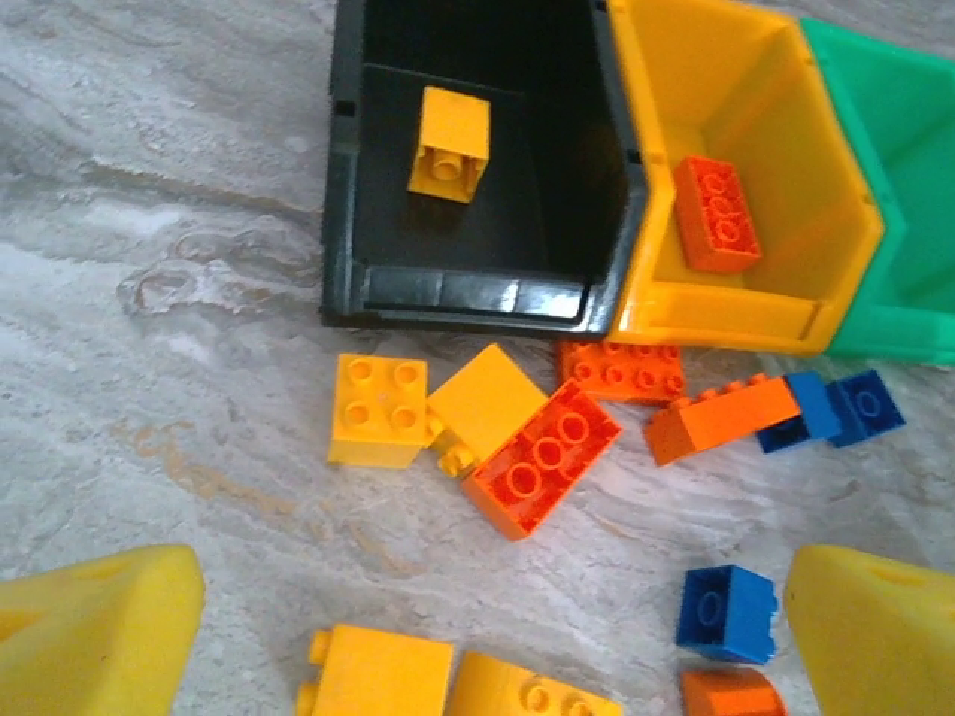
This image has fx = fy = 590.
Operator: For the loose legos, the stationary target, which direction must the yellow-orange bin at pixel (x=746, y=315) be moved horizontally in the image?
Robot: left
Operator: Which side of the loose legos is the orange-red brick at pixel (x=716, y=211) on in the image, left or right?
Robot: right
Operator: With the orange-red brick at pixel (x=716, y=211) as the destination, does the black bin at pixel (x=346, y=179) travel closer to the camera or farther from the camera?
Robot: farther
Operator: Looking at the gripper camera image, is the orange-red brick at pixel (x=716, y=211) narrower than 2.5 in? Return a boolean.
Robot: true
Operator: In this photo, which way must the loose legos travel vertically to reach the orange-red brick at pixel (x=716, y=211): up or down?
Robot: up
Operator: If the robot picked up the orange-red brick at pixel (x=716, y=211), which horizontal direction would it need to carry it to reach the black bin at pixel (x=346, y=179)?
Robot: left
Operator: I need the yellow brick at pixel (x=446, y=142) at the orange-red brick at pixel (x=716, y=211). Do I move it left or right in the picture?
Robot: right
